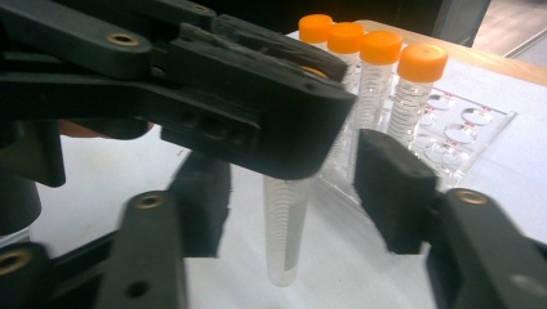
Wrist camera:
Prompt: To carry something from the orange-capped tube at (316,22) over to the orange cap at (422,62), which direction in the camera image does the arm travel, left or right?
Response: right

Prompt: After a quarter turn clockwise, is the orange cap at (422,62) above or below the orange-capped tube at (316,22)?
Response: below

